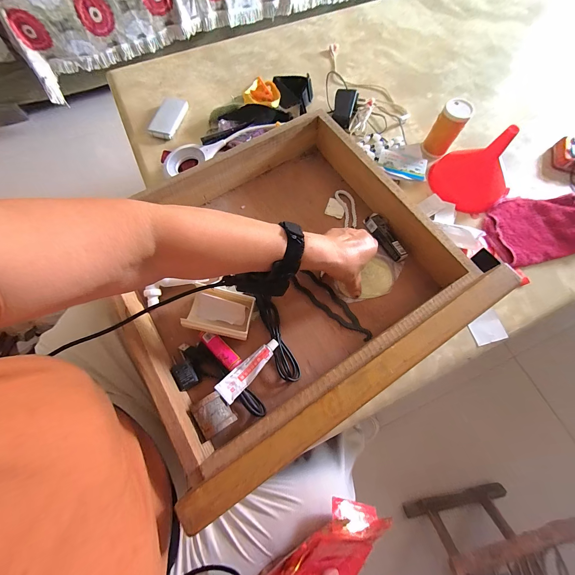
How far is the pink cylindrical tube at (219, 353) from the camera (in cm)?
37.7
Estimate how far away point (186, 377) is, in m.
0.349
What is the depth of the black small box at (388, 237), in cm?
44.7
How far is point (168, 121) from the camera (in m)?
0.555
